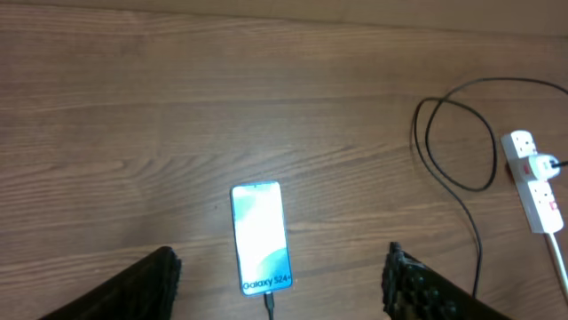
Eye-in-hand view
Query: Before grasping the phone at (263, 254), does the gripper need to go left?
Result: yep
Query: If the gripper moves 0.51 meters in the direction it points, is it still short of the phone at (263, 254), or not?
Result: nope
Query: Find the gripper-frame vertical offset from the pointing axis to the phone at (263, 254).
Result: 0.238 meters down
